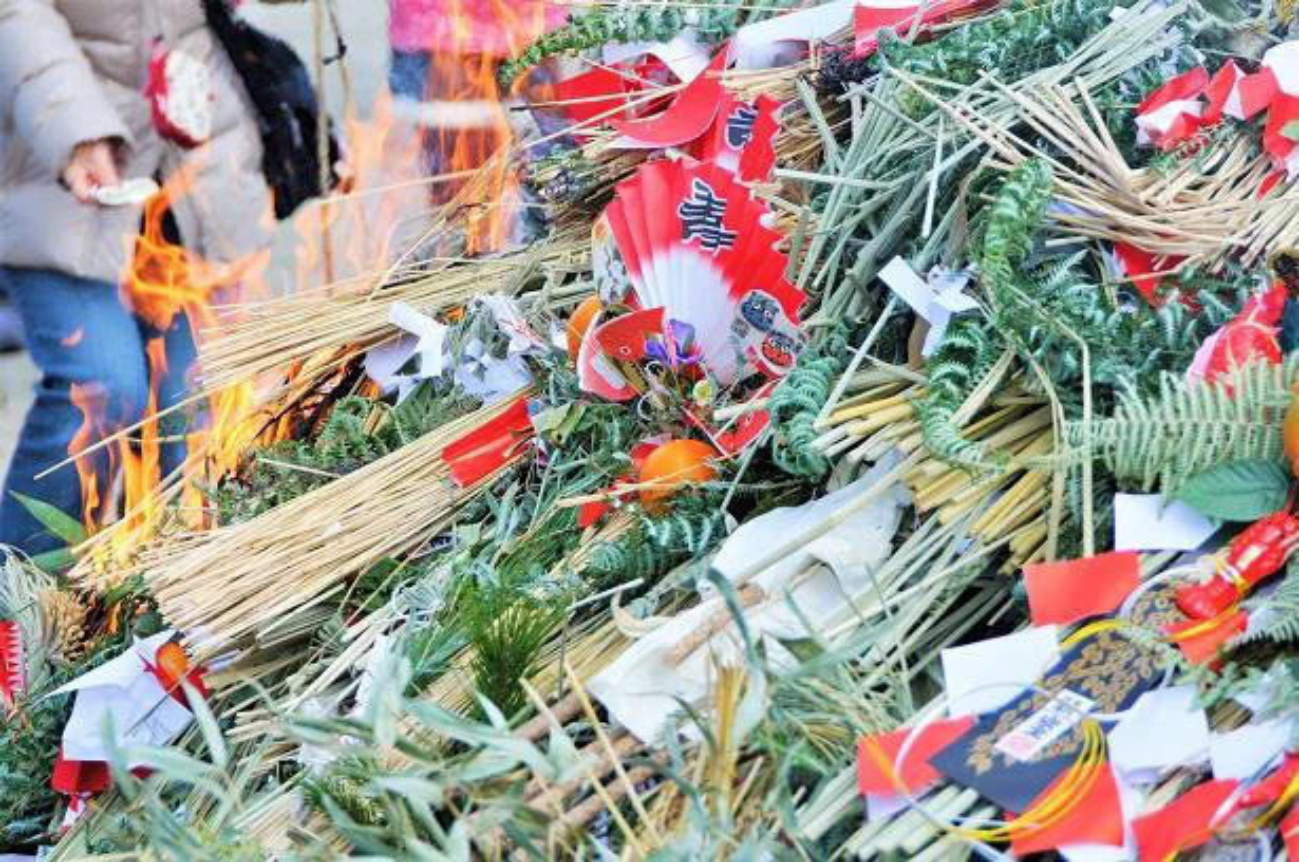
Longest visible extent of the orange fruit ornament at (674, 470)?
0.07 meters
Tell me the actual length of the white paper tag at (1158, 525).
0.07 meters
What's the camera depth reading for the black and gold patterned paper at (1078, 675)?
1.54 meters
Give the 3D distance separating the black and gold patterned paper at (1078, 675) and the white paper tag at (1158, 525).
0.13 meters
